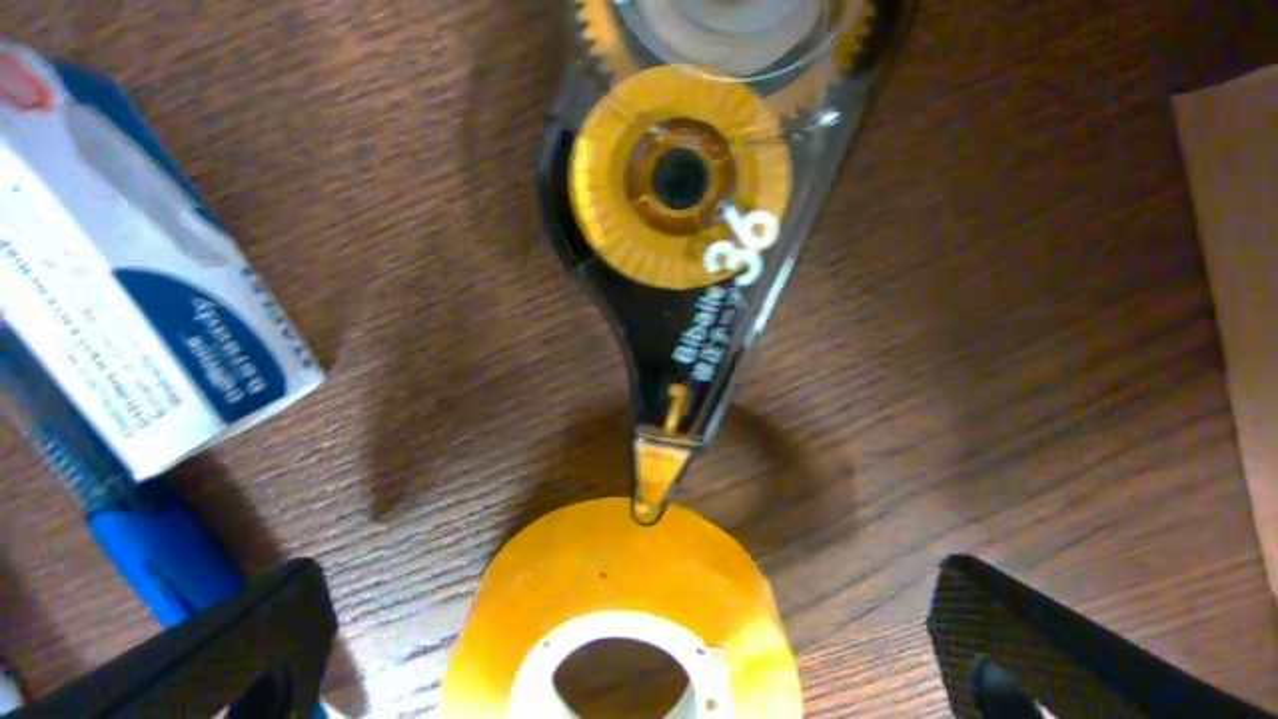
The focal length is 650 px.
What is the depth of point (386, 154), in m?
0.097
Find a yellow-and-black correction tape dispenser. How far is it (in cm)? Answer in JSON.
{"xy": [689, 200], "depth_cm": 8.6}
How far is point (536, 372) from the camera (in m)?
0.104
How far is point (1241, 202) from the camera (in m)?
0.100
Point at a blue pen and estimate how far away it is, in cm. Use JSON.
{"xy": [140, 548], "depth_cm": 9.8}
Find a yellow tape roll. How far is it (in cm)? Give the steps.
Location: (620, 600)
Edges: (474, 608), (775, 608)
Span in pixels = 775 - 474 = 301 px
True span ≈ 4.5 cm
Distance from the camera = focal length * true span / span in pixels = 650 * 4.5 / 301 = 9.7 cm
